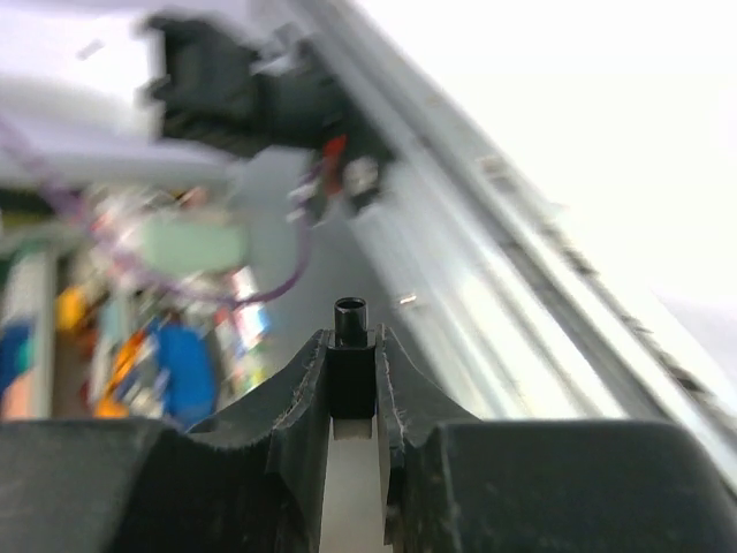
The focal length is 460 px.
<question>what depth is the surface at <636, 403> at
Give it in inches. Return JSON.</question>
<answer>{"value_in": 7.2}</answer>
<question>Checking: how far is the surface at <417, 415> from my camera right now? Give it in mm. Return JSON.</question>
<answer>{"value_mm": 78}</answer>
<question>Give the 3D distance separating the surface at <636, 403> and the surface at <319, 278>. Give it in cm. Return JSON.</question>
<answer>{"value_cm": 30.9}</answer>
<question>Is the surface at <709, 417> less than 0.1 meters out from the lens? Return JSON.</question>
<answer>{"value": false}</answer>
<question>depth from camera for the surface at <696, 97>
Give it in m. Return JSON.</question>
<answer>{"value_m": 0.156}</answer>
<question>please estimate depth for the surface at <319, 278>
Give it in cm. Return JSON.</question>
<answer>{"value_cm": 44.2}</answer>
